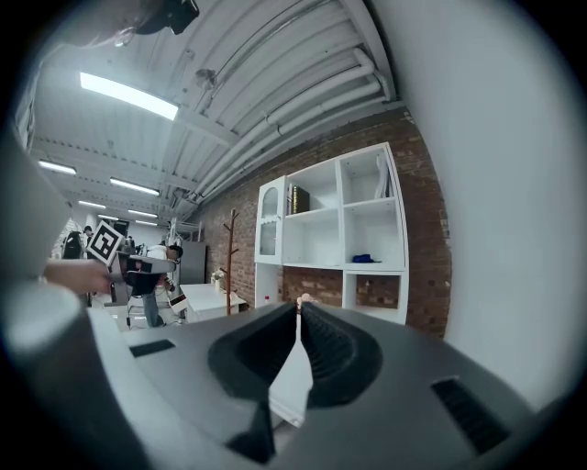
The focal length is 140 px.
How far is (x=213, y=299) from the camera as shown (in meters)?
1.480

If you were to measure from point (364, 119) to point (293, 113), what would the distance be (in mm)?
672

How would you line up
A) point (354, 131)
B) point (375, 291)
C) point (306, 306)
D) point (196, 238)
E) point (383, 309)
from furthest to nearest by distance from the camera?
point (196, 238) → point (354, 131) → point (375, 291) → point (383, 309) → point (306, 306)

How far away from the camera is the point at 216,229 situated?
2.460 meters

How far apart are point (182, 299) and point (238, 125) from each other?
267.9 centimetres

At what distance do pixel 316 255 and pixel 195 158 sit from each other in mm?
2764

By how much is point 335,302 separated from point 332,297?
4.0 cm

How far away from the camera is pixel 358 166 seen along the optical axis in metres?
0.786

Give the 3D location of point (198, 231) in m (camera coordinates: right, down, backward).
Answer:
(-2.672, -0.076, -3.328)

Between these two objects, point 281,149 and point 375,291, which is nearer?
point 375,291

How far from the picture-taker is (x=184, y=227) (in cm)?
306.6

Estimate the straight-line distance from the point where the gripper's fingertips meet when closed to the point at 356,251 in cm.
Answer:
84.1

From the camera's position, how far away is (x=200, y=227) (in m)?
3.038

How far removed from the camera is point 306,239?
3.616 ft

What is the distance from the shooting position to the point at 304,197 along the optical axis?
1021mm

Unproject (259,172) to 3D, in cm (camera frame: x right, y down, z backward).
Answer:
(-52.9, -88.8, -183.6)

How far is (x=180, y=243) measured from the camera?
2167 millimetres

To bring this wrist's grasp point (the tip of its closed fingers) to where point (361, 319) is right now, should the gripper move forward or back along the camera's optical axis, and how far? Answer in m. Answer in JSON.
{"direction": "back", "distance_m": 0.036}

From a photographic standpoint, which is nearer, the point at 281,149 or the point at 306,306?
the point at 306,306

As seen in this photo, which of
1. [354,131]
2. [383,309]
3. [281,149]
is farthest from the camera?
[281,149]

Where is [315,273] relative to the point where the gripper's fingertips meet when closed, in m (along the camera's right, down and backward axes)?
(0.166, 0.260, -0.986)

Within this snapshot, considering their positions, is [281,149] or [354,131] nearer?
[354,131]

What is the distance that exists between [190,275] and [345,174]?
3020mm

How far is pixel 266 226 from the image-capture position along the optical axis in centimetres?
104.5

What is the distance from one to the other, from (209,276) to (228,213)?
4.427 ft

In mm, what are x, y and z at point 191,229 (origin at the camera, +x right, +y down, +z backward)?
(-2831, -124, -3208)

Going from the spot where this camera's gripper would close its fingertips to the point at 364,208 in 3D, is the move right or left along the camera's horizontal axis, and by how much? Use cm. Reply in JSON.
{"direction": "right", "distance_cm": 37.9}
